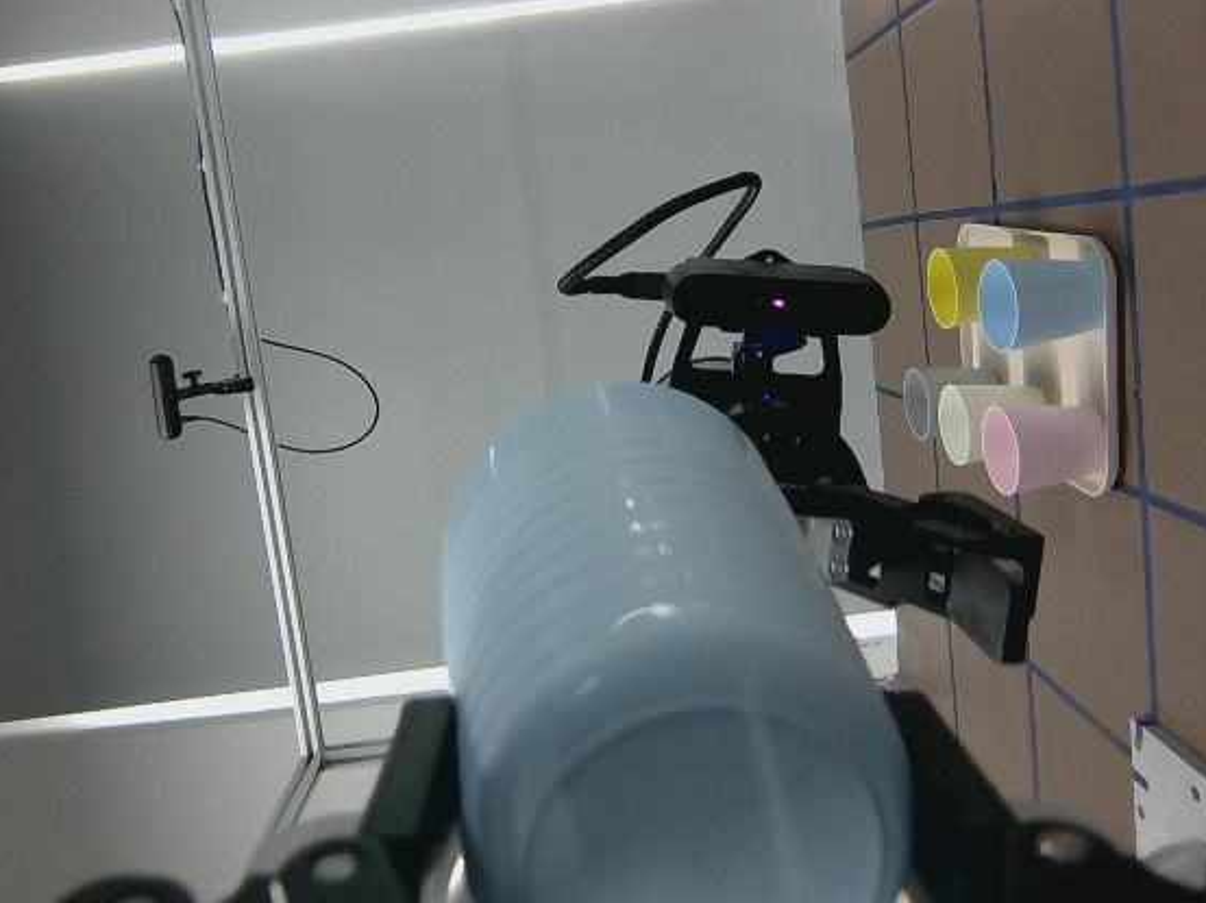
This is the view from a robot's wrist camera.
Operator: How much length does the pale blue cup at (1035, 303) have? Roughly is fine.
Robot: Around 98mm, longest side.
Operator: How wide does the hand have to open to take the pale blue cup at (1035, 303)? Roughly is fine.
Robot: 66mm
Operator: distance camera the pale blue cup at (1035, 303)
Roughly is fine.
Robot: It's about 798mm away.
